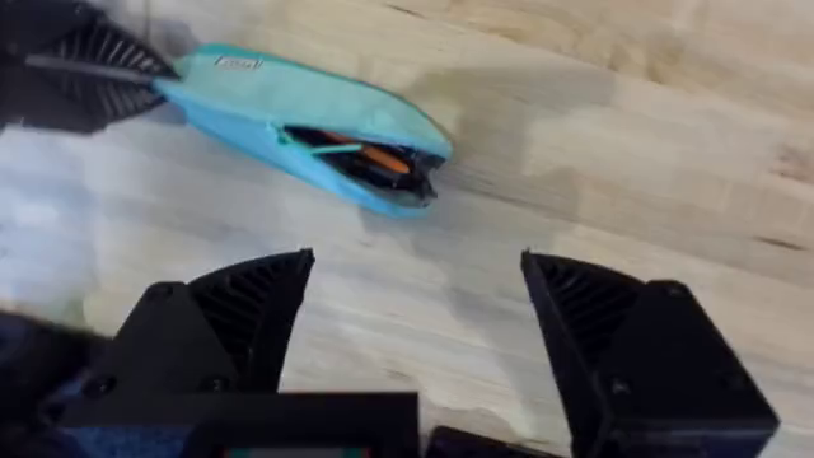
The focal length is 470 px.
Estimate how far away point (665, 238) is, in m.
0.437
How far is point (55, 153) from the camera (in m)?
0.429
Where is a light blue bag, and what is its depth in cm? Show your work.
Pixel: (263, 102)
Opposite edges: (177, 64), (429, 171)
Span in the image = √((429 - 177)² + (171 - 64)²) = 274 px
Physical span ≈ 20.9 cm
Distance = focal length · physical span / span in the image = 470 · 20.9 / 274 = 35.9 cm
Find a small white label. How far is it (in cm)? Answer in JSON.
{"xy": [233, 62], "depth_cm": 36.6}
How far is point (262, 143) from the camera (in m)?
0.342
